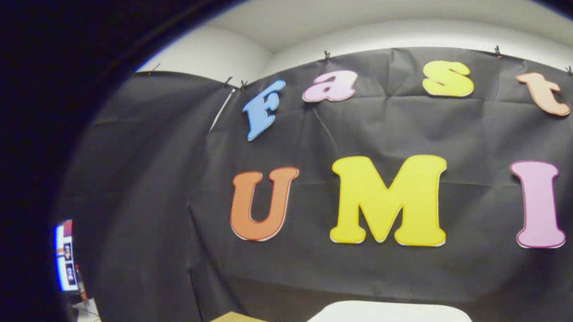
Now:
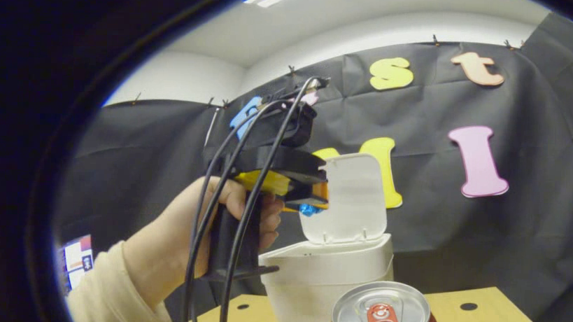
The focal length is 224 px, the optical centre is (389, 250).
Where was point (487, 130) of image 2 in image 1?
[553, 169]
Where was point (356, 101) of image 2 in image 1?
[402, 103]
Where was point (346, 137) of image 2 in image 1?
[385, 146]
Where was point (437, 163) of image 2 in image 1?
[492, 199]
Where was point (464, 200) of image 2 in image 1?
[518, 250]
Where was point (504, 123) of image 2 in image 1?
[568, 163]
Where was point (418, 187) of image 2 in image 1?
[466, 226]
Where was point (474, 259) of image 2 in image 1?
[509, 312]
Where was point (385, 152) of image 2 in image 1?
[434, 175]
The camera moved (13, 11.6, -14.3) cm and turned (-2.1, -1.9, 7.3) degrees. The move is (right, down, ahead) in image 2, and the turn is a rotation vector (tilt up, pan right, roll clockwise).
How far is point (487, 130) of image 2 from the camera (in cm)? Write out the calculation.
In image 1: (553, 169)
Lens distortion: too large to triangulate
Estimated depth: about 63.0 cm
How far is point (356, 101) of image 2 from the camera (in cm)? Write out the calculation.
In image 1: (402, 103)
Lens distortion: too large to triangulate
Estimated depth: about 74.1 cm
